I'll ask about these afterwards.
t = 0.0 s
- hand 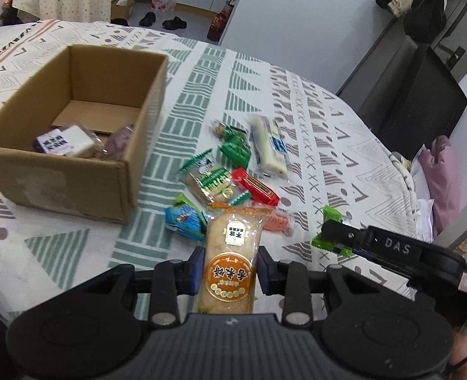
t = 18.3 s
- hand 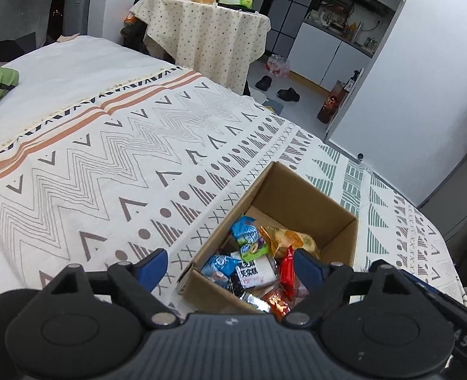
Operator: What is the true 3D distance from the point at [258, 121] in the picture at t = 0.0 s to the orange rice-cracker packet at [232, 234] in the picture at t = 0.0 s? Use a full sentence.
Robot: The estimated distance from the orange rice-cracker packet at [232, 234] in the picture at t = 0.0 s to the point at [258, 121] in the picture at t = 0.0 s is 26.5 centimeters.
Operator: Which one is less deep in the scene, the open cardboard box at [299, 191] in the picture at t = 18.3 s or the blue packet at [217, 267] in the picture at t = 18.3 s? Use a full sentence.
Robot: Looking at the open cardboard box at [299, 191] in the picture at t = 18.3 s and the blue packet at [217, 267] in the picture at t = 18.3 s, what sits nearer the lens is the blue packet.
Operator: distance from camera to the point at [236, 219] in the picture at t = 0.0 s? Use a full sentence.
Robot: The distance from the camera to the point at [236, 219] in the picture at t = 0.0 s is 13.7 centimeters.
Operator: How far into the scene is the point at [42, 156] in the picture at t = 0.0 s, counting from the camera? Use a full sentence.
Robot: The point at [42, 156] in the picture at t = 0.0 s sits 11.5 centimeters from the camera.
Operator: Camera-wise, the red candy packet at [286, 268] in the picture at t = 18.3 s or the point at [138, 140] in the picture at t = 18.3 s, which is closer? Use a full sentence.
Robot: Depth-wise, of the red candy packet at [286, 268] in the picture at t = 18.3 s and the point at [138, 140] in the picture at t = 18.3 s, the nearer is the red candy packet at [286, 268] in the picture at t = 18.3 s.
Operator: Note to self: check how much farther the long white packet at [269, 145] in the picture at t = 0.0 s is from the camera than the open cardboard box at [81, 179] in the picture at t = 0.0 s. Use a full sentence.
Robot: Measured from the camera, the long white packet at [269, 145] in the picture at t = 0.0 s sits behind the open cardboard box at [81, 179] in the picture at t = 0.0 s by 18.8 centimeters.
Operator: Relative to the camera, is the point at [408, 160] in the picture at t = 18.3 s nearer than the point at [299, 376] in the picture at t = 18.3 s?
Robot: Nope
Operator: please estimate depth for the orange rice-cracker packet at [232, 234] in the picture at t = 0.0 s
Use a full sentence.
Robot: From the lens, the orange rice-cracker packet at [232, 234] in the picture at t = 0.0 s is about 13.2 centimeters away.
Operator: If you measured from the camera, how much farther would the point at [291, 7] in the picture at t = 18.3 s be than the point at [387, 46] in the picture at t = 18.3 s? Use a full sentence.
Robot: The front-to-back separation from the point at [387, 46] in the picture at t = 18.3 s back to the point at [291, 7] in the picture at t = 18.3 s is 133.1 centimeters.
